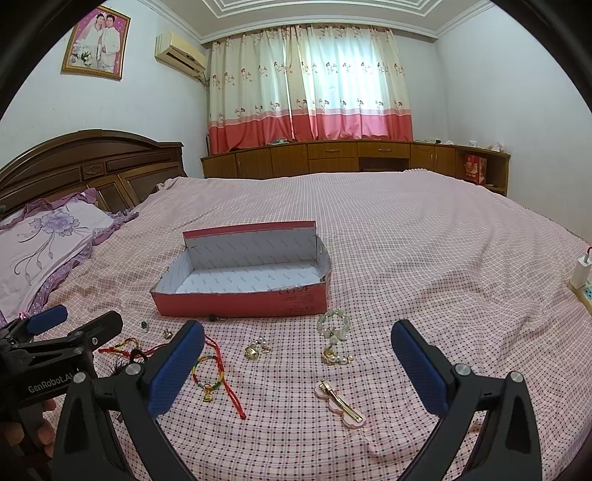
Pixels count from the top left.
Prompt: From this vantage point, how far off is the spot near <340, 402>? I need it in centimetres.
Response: It's roughly 18.0 cm from the lens.

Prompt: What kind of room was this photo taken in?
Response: A bedroom

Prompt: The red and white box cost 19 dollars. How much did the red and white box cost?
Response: 19 dollars

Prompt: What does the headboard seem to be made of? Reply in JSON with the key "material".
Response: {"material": "wood"}

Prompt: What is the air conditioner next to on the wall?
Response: The air conditioner is next to a framed picture of two people.

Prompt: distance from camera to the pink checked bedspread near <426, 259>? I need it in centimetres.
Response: Maybe 37.8 cm.

